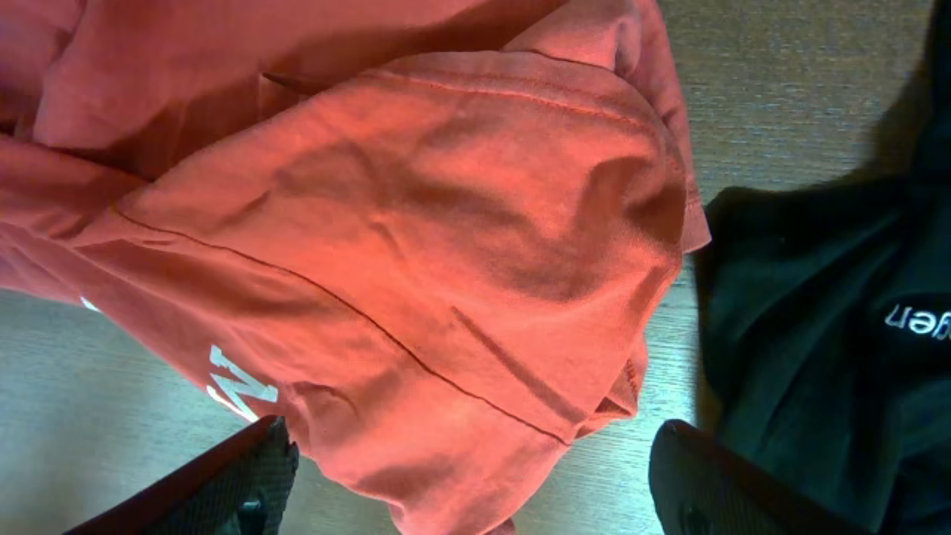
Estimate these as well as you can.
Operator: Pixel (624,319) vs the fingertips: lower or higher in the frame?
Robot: higher
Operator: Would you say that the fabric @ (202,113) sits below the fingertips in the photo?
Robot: no
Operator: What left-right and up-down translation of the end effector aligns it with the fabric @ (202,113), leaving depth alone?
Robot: 126 millimeters to the left, 43 millimeters up
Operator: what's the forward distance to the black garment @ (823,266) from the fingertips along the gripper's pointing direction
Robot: 97 millimeters
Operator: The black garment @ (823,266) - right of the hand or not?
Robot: yes
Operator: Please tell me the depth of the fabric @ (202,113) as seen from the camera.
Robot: 223 millimeters
